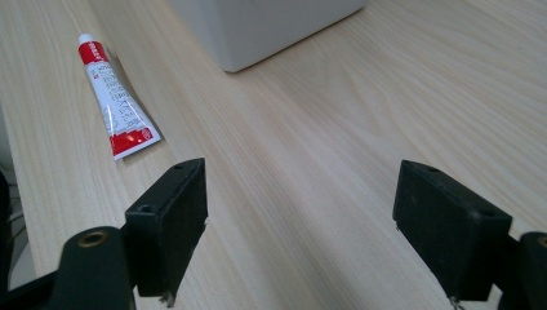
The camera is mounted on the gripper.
Prompt: From this vantage point, how far off is the box at (258, 25)?
Response: About 20.7 centimetres

Prompt: how far is it the tube at (116, 107) to the surface at (333, 57)
Response: About 18.0 centimetres

Prompt: i need the depth for the tube at (116, 107)
Response: About 21.3 centimetres

